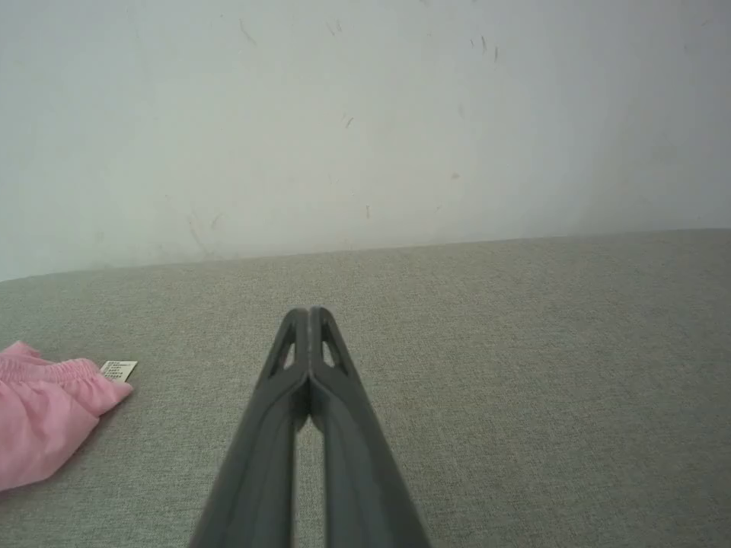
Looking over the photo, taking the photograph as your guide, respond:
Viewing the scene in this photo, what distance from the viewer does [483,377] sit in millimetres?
278

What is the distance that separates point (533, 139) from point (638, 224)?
0.881 feet

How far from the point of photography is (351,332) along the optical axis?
31.4 centimetres

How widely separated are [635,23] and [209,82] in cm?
52.2

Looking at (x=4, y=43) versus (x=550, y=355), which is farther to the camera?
(x=4, y=43)

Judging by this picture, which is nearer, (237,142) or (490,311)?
(490,311)

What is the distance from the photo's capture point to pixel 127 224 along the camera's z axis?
0.520m

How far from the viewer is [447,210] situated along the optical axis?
0.589m

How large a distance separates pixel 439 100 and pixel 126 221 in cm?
47.2

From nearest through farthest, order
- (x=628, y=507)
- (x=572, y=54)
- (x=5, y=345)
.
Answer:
(x=628, y=507) < (x=5, y=345) < (x=572, y=54)

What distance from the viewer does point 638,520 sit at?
0.688 ft

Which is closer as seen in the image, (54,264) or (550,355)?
(550,355)

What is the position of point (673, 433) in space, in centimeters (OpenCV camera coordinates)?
(19.2, 10.0, 25.0)

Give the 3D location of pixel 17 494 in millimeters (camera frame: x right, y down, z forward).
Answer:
(-205, 132, 194)

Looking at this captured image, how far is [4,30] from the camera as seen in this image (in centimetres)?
35.2

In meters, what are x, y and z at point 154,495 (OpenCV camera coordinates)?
(-0.120, 0.127, 0.201)

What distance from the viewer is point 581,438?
9.60 inches

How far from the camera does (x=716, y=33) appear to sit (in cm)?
48.7

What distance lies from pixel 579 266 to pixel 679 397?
0.574ft

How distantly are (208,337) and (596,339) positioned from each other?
314mm

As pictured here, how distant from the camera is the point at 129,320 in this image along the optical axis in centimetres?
32.5

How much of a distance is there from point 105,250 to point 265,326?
397mm

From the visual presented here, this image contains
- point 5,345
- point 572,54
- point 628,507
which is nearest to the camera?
point 628,507
